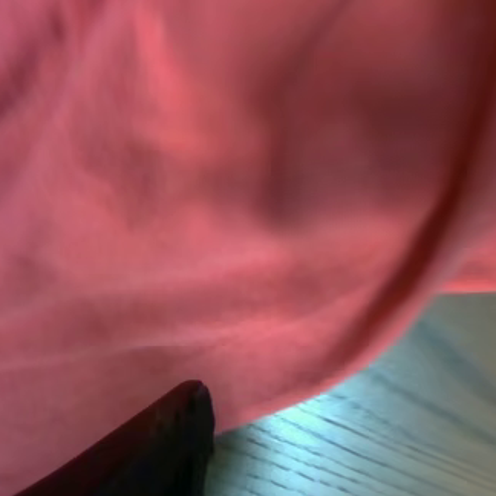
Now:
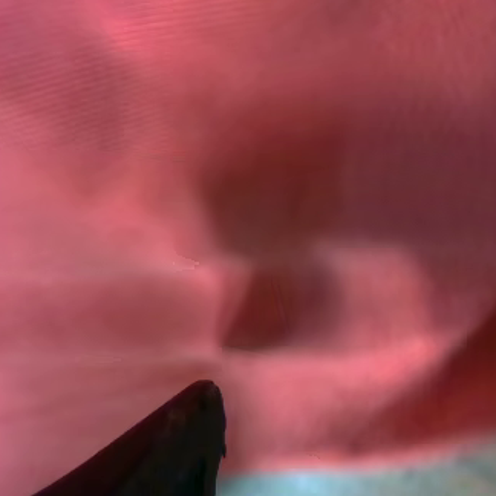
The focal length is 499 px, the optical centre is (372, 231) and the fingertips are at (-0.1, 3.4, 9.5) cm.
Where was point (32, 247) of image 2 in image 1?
[96, 267]
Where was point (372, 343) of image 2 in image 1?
[315, 309]
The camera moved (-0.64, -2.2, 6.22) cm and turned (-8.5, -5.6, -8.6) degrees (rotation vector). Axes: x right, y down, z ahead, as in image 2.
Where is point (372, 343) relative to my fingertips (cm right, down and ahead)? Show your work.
In image 1: (315, 309)
Lens distortion: small
With the camera's turn undone = (315, 309) rotated by (8.5, 5.6, 8.6) degrees = (359, 229)
Parallax in y = 229 − 343 = -114 px
Pixels from centre = 229 − 231 = -2 px
Depth = (focal length × move down − pixels from centre × move ahead) / parallax = (499 × (-2.2) − (-2) × 6.22) / (-114) = (-1097.8 − (-12.44)) / (-114) = -1085.36 / (-114) = 9.5 cm
Right of the camera = (x − centre x) × depth / focal length = (372 − 372) × 9.5 / 499 = 0.0 cm
Down from the camera = (y − centre y) × depth / focal length = (343 − 231) × 9.5 / 499 = 2.1 cm
Offset = (right, down, depth) − fingertips = (0.0, 2.1, 9.5) − (-0.1, 3.4, 9.5) = (0.1, -1.3, 0.0) cm
Between the fingers? maybe
